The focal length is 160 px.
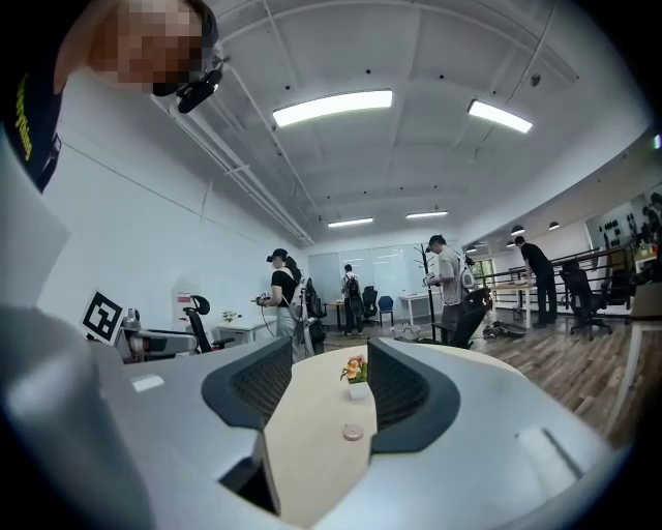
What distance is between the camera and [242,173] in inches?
73.98

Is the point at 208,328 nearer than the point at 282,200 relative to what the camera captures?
Yes

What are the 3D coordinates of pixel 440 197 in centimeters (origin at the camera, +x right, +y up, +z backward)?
(327.5, 189.7, -383.7)

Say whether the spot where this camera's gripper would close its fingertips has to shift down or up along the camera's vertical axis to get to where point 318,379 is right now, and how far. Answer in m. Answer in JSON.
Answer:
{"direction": "down", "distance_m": 0.451}

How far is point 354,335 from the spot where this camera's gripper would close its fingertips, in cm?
370.2

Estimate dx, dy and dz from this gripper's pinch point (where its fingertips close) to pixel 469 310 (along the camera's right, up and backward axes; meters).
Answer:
(0.935, -0.268, -0.696)

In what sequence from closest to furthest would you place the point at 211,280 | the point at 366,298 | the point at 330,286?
the point at 211,280
the point at 366,298
the point at 330,286

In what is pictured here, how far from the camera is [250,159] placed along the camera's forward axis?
234.1cm

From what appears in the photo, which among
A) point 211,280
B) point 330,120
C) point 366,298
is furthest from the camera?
point 366,298

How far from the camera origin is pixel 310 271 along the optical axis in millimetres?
5024

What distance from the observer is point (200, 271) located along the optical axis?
156.8cm

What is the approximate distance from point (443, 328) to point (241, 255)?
114.69 inches

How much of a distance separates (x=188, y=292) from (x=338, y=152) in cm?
325.9

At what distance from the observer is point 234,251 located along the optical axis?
222.4 centimetres

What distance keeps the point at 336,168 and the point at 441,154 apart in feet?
7.727

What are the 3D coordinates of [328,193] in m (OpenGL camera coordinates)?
(-0.013, 1.867, -4.048)

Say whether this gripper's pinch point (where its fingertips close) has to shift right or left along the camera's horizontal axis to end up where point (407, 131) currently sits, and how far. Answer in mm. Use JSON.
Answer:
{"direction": "right", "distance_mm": 1411}

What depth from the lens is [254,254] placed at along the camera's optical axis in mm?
2755

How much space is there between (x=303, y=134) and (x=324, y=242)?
11.026ft

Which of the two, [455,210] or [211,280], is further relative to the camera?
[455,210]

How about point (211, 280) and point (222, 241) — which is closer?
point (211, 280)

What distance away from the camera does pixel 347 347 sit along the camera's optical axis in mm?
2720

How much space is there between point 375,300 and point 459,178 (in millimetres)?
4164

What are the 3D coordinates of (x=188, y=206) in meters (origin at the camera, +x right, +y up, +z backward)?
(-1.694, 0.666, -1.452)

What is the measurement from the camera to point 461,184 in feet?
11.341

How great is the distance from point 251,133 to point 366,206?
3.499m

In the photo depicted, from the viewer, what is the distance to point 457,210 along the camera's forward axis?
169.53 inches
